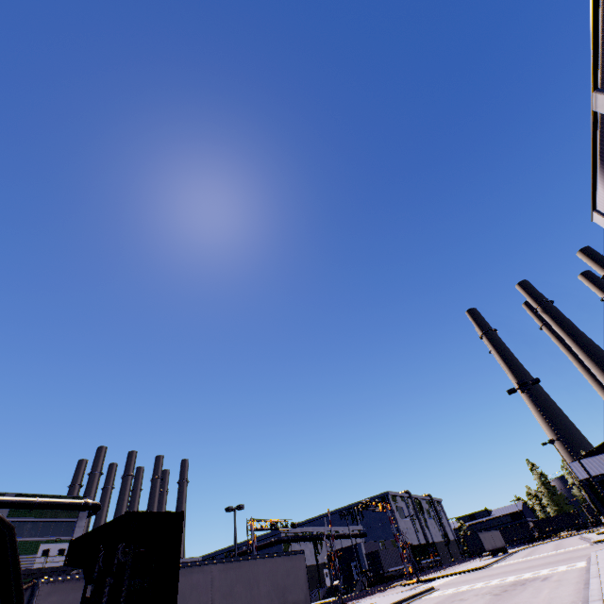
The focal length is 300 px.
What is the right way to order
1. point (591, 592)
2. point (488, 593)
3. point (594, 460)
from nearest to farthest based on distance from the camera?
1. point (591, 592)
2. point (488, 593)
3. point (594, 460)

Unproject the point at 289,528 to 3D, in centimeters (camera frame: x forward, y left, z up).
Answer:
(4056, 171, -3049)

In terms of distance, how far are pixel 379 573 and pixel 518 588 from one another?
3997 centimetres

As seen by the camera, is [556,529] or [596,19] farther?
[556,529]

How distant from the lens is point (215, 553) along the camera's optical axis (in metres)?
61.7

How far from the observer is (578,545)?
3600 centimetres

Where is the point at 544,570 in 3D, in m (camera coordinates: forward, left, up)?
(19.75, -15.83, -17.56)

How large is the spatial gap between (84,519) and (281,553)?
32.8 metres

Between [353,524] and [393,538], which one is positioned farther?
[353,524]

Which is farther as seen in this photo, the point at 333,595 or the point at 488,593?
the point at 333,595

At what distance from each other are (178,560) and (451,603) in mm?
21454

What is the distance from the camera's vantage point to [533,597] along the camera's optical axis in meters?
11.9

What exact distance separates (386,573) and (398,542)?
8.62 m

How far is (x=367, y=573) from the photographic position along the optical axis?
52.5 meters

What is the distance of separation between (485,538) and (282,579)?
53926 mm

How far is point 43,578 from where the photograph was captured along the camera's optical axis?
11.2 meters

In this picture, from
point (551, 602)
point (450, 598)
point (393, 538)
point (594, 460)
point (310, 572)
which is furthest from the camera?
point (393, 538)

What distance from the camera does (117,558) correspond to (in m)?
1.61

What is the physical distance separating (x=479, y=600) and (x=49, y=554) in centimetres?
4323

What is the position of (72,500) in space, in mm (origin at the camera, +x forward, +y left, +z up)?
(36156, 27513, -23784)

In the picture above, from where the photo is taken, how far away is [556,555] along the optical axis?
2906 cm

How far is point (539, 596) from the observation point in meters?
11.8

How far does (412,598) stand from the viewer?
2109 centimetres
